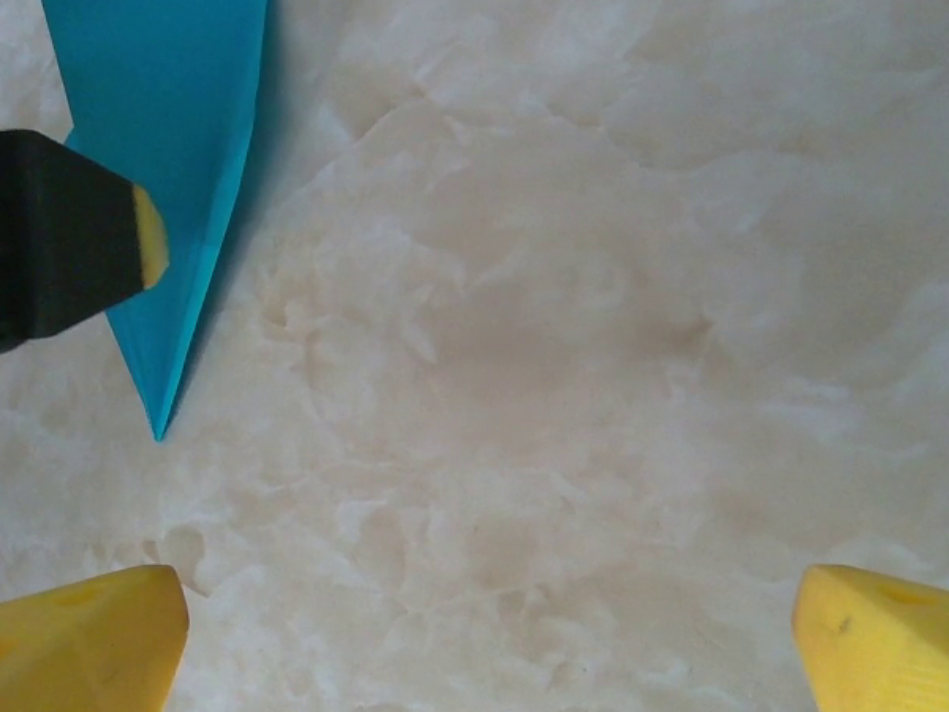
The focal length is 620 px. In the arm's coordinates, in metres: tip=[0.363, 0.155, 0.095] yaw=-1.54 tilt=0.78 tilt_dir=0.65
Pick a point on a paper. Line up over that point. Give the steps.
Paper: at (158, 54)
Spot straight below the gripper: (644, 537)
Offset right in the picture: about -0.198 m
Offset up in the picture: about 0.195 m
Picture right, in the arm's axes = (cos(yaw), sin(yaw)) = (cos(-1.54), sin(-1.54)) = (0.031, -1.000)
Picture up, in the arm's axes = (-sin(yaw), cos(yaw)) = (1.000, 0.031)
Move = offset right * picture right + offset up * picture up = -0.198 * (0.031, -1.000) + 0.195 * (1.000, 0.031) = (0.189, 0.204) m
New position = tip + move = (0.363, 0.155) + (0.189, 0.204) = (0.552, 0.359) m
Distance to move = sqrt(0.189^2 + 0.204^2) = 0.278 m
Lined up before the move (within 0.02 m)? 0.278 >= 0.02, so no
